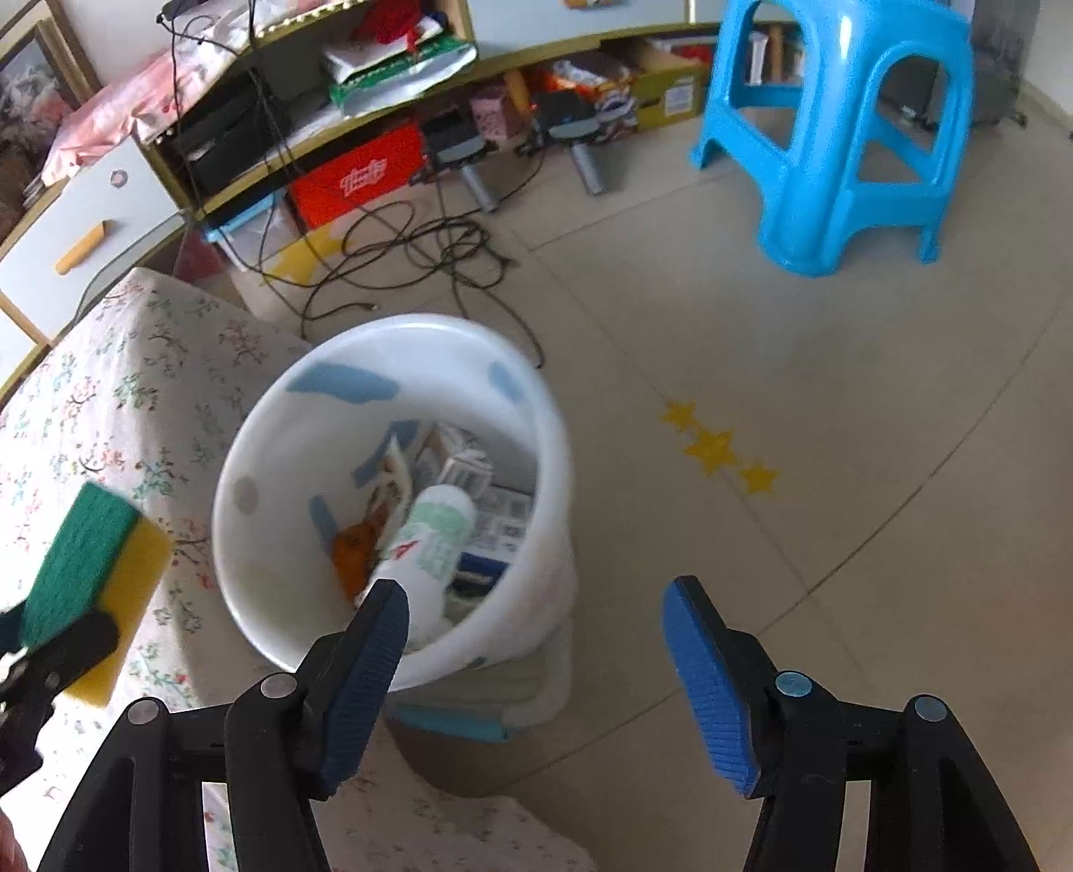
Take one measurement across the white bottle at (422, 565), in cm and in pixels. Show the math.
True size ≈ 3.5 cm
Endpoints: (384, 557), (454, 573)
Size in the image = √((454 - 384)² + (573 - 557)²) = 72 px
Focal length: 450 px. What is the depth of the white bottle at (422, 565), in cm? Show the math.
Distance = focal length · true size / size in the image = 450 · 3.5 / 72 = 21.9 cm
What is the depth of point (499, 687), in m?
0.290
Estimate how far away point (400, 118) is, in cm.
60.8
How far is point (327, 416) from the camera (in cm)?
25.4
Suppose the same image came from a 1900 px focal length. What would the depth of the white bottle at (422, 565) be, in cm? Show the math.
Distance = focal length · true size / size in the image = 1900 · 3.5 / 72 = 92.4 cm
